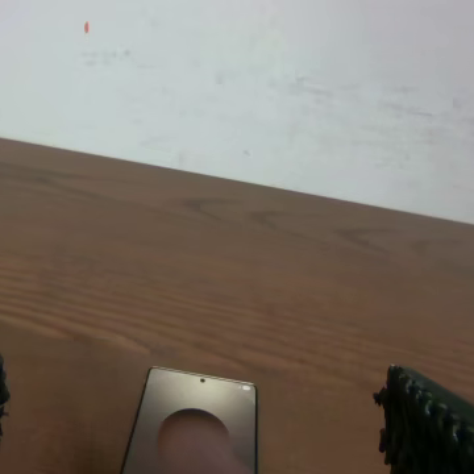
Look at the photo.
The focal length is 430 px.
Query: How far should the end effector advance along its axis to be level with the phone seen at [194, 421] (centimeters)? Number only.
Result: 12.6
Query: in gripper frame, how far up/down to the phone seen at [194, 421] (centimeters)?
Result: down: 15.8
